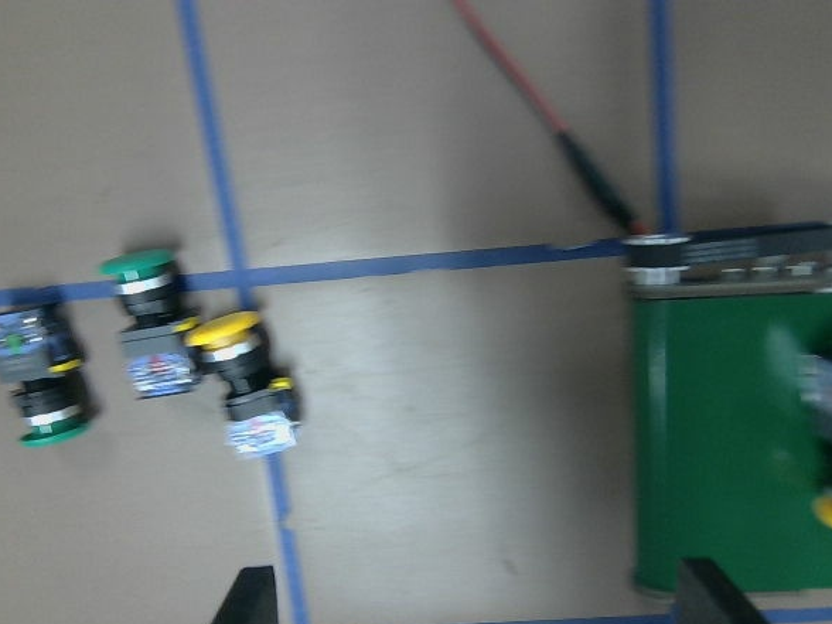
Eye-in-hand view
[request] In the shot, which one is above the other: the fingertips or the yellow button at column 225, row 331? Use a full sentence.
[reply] The yellow button at column 225, row 331 appears above the fingertips in the shot.
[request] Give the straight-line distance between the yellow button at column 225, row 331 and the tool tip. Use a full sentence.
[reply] The Euclidean distance from the gripper fingertips to the yellow button at column 225, row 331 is 22.9 cm.
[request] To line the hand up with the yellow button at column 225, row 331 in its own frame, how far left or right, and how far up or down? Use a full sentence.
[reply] The in-plane displacement from the gripper axis to the yellow button at column 225, row 331 amounts to 11.7 cm to the left and 4.1 cm up.
